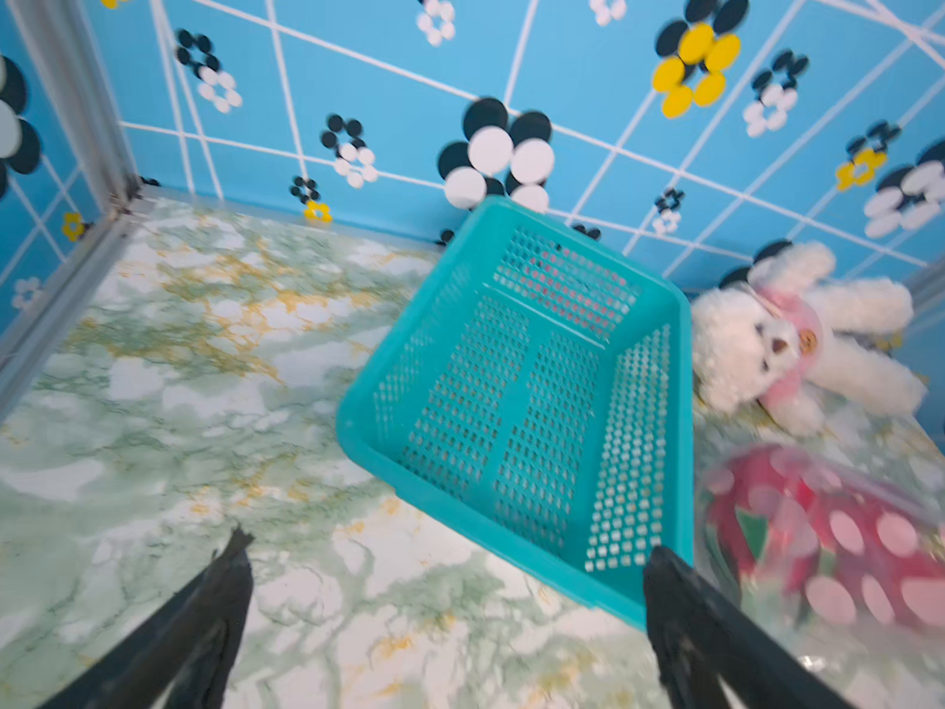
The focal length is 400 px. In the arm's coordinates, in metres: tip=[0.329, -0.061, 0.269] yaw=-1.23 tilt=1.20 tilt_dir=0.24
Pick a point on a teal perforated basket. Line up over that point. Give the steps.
Teal perforated basket: pixel (515, 409)
Where the gripper would land: (345, 666)
Offset right in the image ≈ 0.152 m
Offset up in the image ≈ 0.216 m
Image right, in the arm's axes = (cos(yaw), sin(yaw)) = (cos(-1.23), sin(-1.23)) = (0.334, -0.942)
Image up, in the arm's axes = (-sin(yaw), cos(yaw)) = (0.942, 0.334)
Move = offset right × image right + offset up × image up = 0.152 × (0.334, -0.942) + 0.216 × (0.942, 0.334) = (0.254, -0.071) m
Goal = tip + move = (0.329, -0.061) + (0.254, -0.071) = (0.583, -0.132) m
Length of the move = √(0.254² + (-0.071)²) = 0.264 m
Lined up before the move (within 0.02 m)? 0.264 ≥ 0.02, so no
